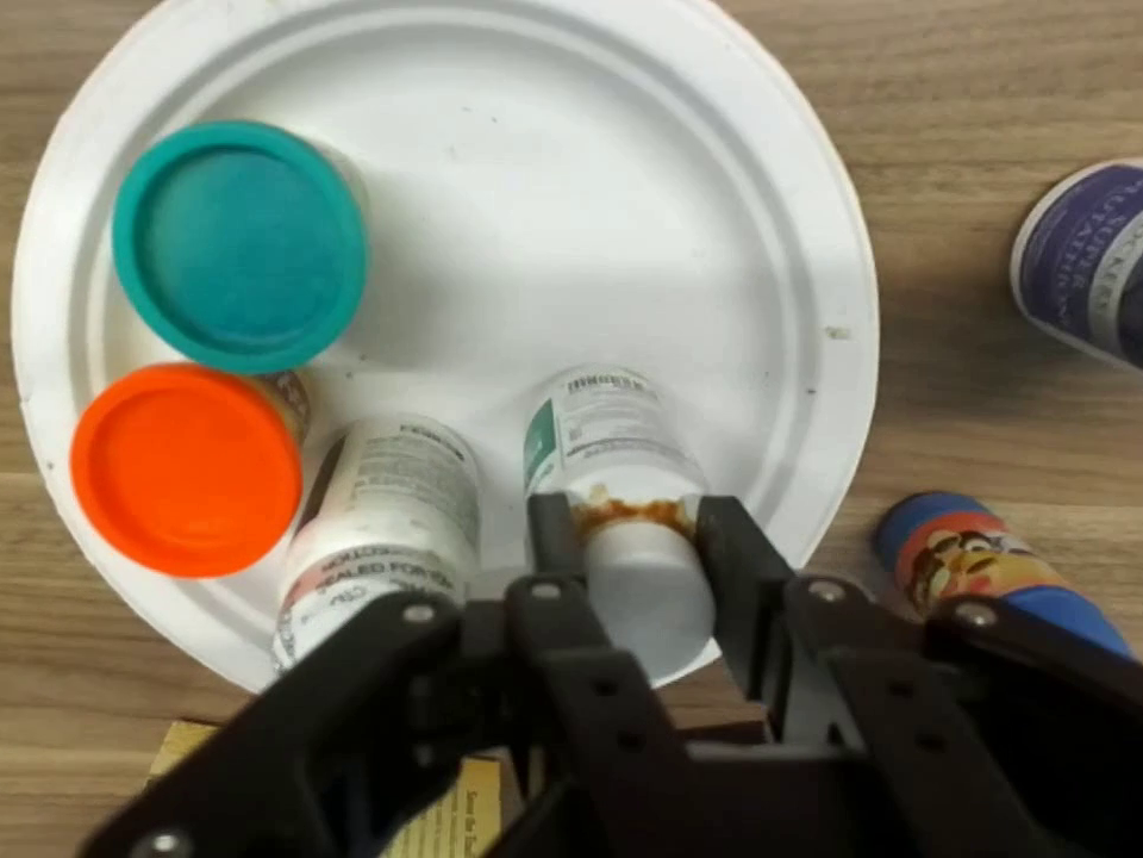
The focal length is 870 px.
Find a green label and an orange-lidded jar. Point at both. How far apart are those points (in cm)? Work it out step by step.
Green label: at (605, 417), depth ≈ 20.4 cm
Orange-lidded jar: at (188, 472), depth ≈ 19.6 cm
Difference across the image ≈ 9.5 cm
Depth difference = 20.4 - 19.6 = 0.8 cm
Total distance = sqrt(difference across the image^2 + depth difference^2) = sqrt(9.5^2 + 0.8^2) = 9.5 cm
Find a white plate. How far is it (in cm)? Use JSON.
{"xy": [545, 237], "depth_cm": 22.4}
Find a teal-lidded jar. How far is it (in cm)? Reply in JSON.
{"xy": [239, 246], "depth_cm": 17.7}
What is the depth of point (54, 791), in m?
0.31
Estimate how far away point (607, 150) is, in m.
0.21
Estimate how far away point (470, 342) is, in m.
0.24
